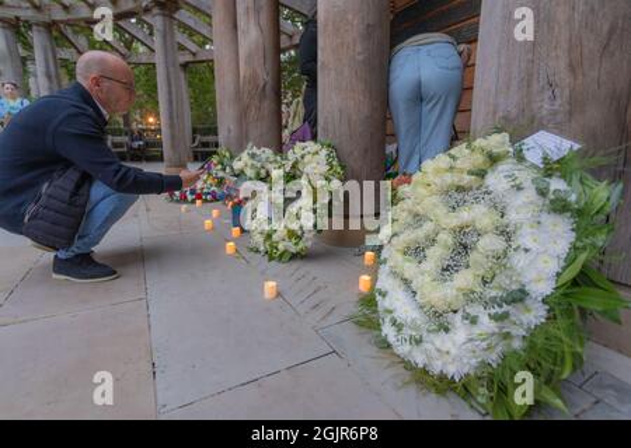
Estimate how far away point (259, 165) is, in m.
2.673
